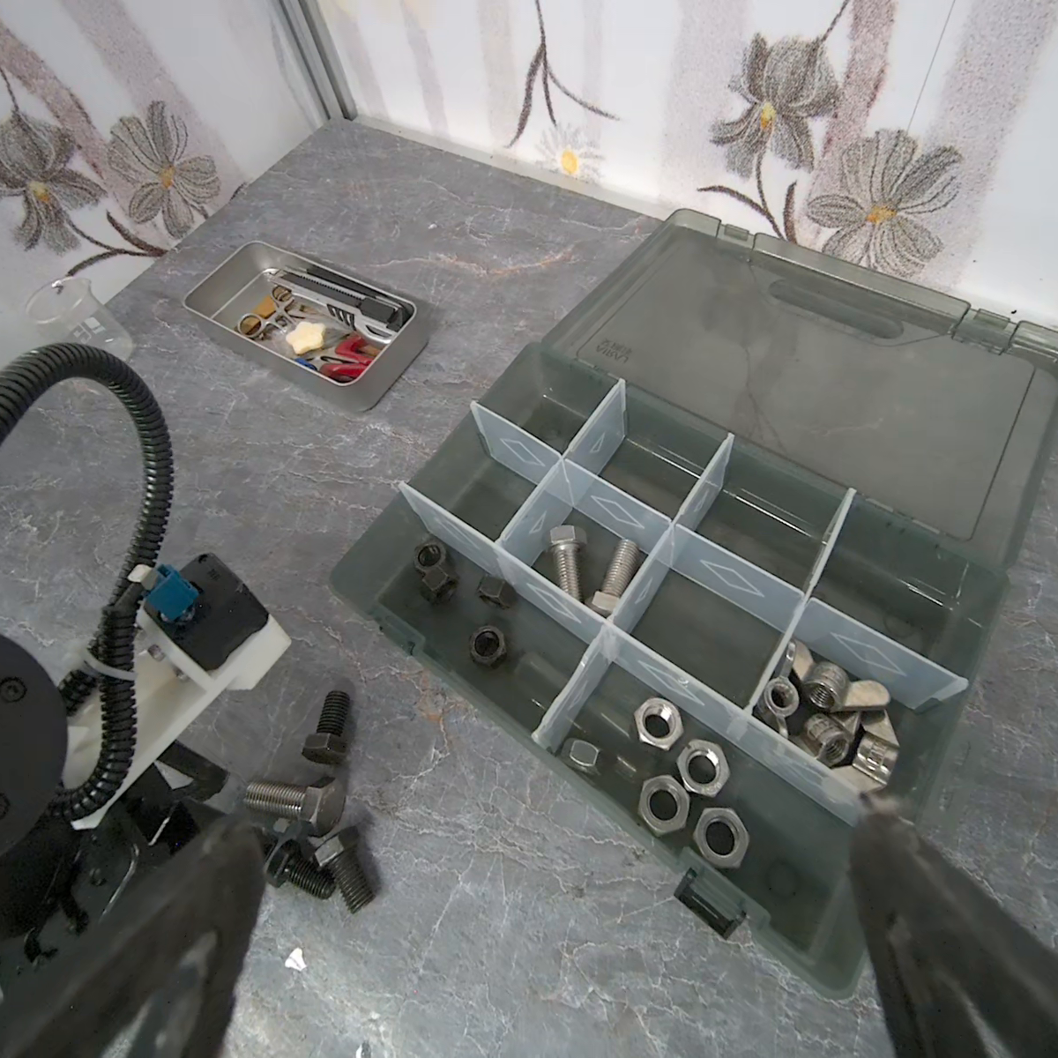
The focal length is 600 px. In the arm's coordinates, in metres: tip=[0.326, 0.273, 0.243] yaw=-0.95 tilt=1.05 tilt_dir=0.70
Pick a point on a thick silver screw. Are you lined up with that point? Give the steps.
Thick silver screw: pixel (563, 538)
Spot straight below the gripper: (613, 907)
Error right in the image ≈ -0.018 m
Error up in the image ≈ 0.173 m
Image right, in the arm's axes = (cos(yaw), sin(yaw)) = (cos(-0.95), sin(-0.95)) = (0.582, -0.813)
Image up, in the arm's axes = (-sin(yaw), cos(yaw)) = (0.813, 0.582)
Move = error right × image right + error up × image up = -0.018 × (0.582, -0.813) + 0.173 × (0.813, 0.582) = (0.130, 0.115) m
New position = tip + move = (0.326, 0.273) + (0.130, 0.115) = (0.456, 0.388) m
Distance to move = √(0.130² + 0.115²) = 0.174 m
Lined up (within 0.02 m)? 0.174 ≥ 0.02, so no
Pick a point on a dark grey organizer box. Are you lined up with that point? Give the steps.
Dark grey organizer box: pixel (752, 372)
Spot straight below the gripper: (613, 907)
Error right in the image ≈ 0.115 m
Error up in the image ≈ 0.300 m
Image right, in the arm's axes = (cos(yaw), sin(yaw)) = (cos(-0.95), sin(-0.95)) = (0.582, -0.813)
Image up, in the arm's axes = (-sin(yaw), cos(yaw)) = (0.813, 0.582)
Move = error right × image right + error up × image up = 0.115 × (0.582, -0.813) + 0.300 × (0.813, 0.582) = (0.311, 0.081) m
New position = tip + move = (0.326, 0.273) + (0.311, 0.081) = (0.637, 0.354) m
Distance to move = √(0.311² + 0.081²) = 0.321 m
Lined up (within 0.02 m)? 0.321 ≥ 0.02, so no
